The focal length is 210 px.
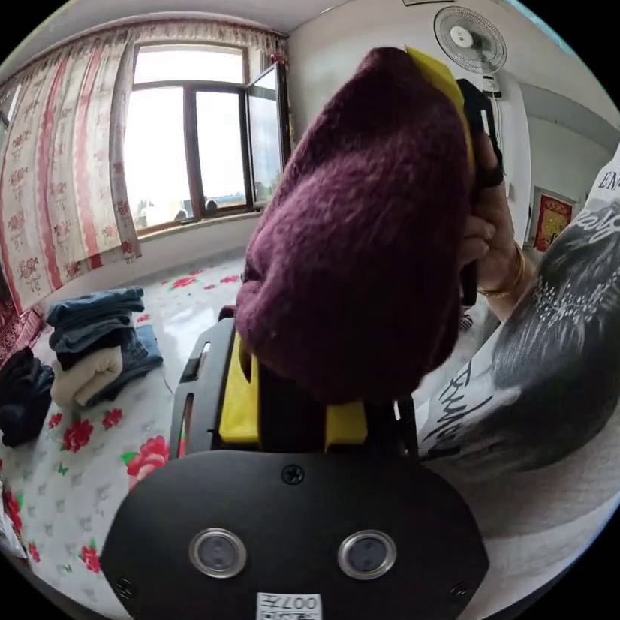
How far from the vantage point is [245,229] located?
7.430 ft

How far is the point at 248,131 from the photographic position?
188.4 cm

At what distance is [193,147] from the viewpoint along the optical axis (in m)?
1.697

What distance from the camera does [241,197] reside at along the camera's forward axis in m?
2.331

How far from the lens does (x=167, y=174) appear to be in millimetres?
1695

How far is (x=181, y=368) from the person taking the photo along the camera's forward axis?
2.624 ft

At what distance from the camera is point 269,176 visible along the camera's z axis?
7.148 ft

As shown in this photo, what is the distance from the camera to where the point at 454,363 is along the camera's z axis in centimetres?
77.0

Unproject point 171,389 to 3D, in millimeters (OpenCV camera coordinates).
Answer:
(-549, 321, 692)

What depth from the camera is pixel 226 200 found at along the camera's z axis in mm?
2242
